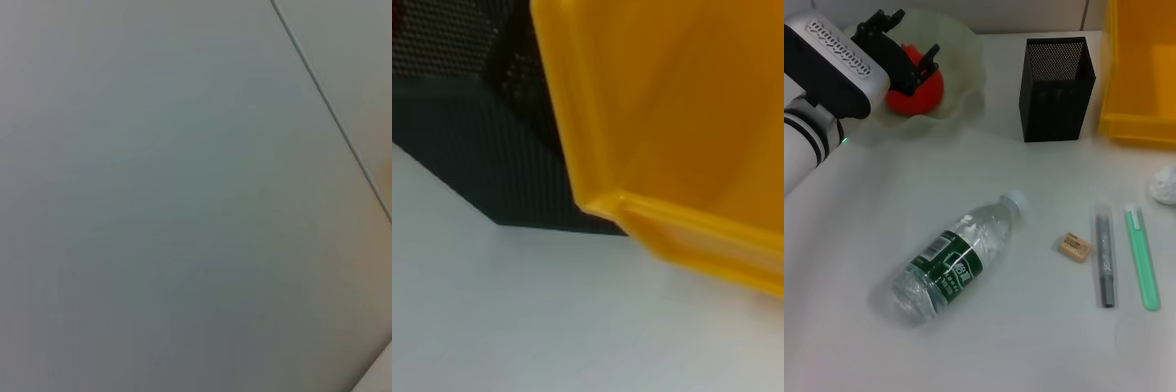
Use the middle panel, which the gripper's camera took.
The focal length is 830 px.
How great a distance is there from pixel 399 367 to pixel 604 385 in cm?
9.6

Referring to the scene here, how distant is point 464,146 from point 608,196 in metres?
0.064

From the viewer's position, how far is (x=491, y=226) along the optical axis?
1.203 feet

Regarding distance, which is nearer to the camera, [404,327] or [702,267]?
[702,267]

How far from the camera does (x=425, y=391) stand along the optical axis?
0.340 meters

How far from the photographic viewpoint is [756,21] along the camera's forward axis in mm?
302

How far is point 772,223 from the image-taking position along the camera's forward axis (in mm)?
296

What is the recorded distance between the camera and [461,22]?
0.990ft

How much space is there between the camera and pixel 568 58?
0.756 feet

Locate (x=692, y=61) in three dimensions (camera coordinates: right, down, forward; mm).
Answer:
(35, -45, 277)

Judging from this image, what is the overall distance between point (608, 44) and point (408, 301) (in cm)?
17.7

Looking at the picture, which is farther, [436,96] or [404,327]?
[404,327]

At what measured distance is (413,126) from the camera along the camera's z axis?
0.292m

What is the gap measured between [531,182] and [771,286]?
98 millimetres

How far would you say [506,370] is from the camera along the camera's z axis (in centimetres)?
32.6

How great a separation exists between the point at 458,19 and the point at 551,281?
10.8 centimetres

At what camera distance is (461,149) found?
11.79 inches

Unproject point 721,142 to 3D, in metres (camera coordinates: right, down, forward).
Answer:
(0.048, -0.019, 0.300)

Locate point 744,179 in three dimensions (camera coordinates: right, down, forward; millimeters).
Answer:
(59, -6, 309)

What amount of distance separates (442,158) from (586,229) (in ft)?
0.207
